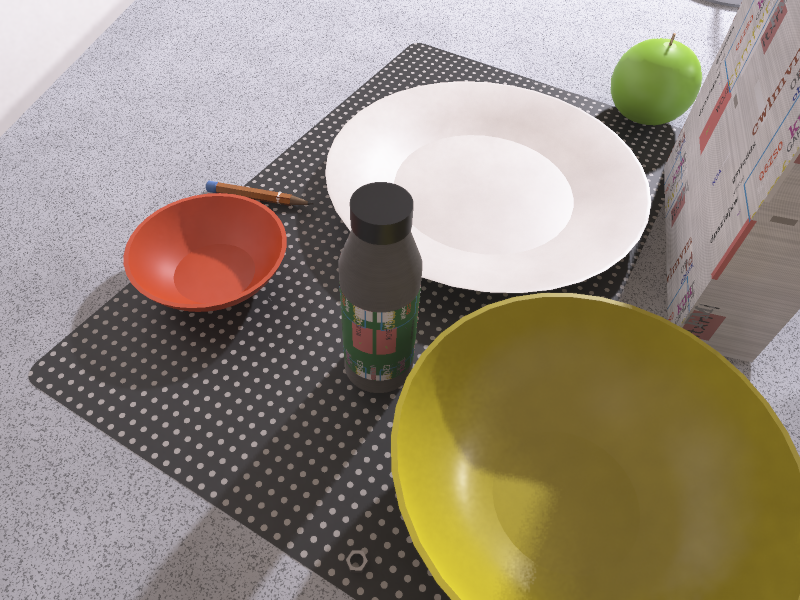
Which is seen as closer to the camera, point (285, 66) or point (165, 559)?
point (165, 559)

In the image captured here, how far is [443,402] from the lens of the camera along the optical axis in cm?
33.7

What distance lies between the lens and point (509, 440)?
0.353 meters

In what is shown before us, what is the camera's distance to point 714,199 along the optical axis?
38.1 centimetres

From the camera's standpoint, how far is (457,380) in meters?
0.344

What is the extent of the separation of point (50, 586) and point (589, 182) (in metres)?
0.453

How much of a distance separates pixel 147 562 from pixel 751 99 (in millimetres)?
424

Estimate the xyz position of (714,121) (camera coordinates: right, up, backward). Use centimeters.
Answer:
(21.7, 12.3, -41.7)

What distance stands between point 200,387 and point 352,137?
0.806ft

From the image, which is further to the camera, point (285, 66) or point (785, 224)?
point (285, 66)

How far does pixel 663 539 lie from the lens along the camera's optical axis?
12.53 inches

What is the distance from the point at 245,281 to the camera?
1.388 ft

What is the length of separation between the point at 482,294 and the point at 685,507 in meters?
0.182

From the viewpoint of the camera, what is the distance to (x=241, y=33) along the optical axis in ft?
2.123

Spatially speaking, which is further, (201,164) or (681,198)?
(201,164)

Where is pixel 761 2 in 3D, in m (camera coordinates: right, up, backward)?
(0.226, 0.186, -0.378)

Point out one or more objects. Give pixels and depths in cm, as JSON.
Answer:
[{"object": "bowl", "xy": [593, 460], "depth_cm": 34.8}, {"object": "pencil", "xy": [255, 194], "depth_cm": 47.6}]

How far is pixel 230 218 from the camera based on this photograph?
44.4cm
